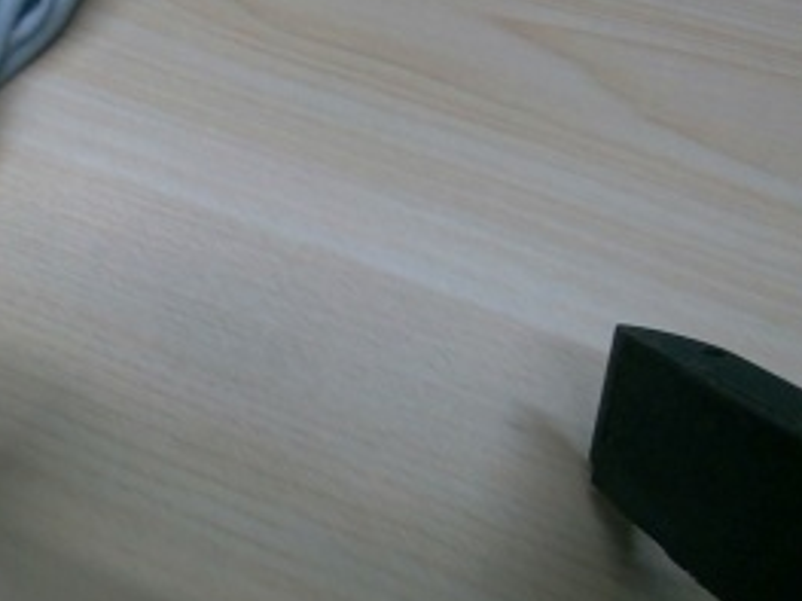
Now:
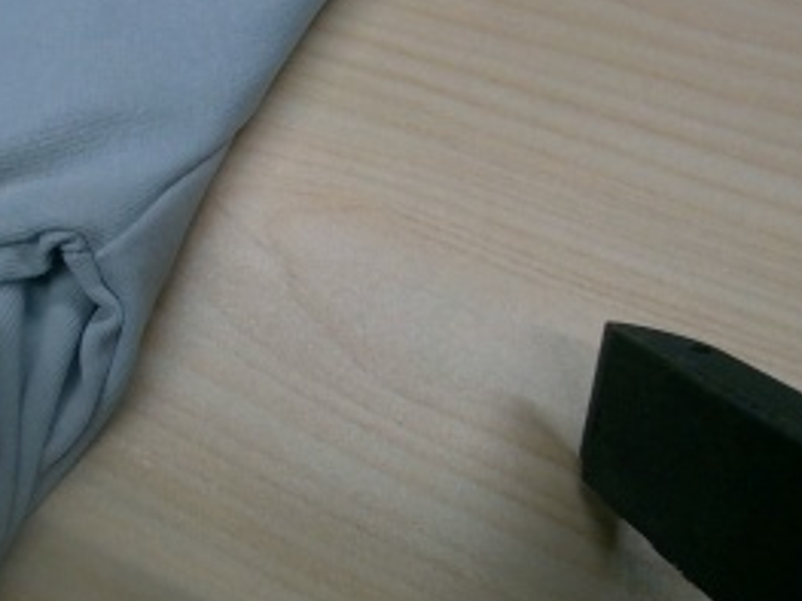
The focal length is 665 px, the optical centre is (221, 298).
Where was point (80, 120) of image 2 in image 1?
out of view
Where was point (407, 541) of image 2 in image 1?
[286, 111]
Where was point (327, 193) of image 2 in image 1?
out of view
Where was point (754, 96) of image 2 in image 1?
out of view
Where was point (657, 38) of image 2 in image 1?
out of view
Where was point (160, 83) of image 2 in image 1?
out of view
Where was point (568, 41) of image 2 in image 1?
out of view
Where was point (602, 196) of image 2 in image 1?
out of view
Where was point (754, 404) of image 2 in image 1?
on the gripper
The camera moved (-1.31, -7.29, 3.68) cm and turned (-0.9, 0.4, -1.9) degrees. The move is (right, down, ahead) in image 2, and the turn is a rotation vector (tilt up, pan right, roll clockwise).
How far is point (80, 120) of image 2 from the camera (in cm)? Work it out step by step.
Same point in image 1: out of view, so can't triangulate
Estimated depth ≈ 10.0 cm
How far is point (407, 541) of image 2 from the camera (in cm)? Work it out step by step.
Same point in image 1: (286, 111)
Lens distortion: small
Without the rotation = (286, 111) rotated by (0.9, -0.4, 1.9) degrees = (288, 102)
Disparity in y = 102 − 541 = -439 px
Pixels from centre = 102 − 298 = -196 px
Depth = (focal length × move down − pixels from centre × move ahead) ÷ disparity = (665 × (-7.29) − (-196) × 3.68) ÷ (-439) = (-4847.85 − (-721.28)) ÷ (-439) = -4126.57 ÷ (-439) = 9.4 cm
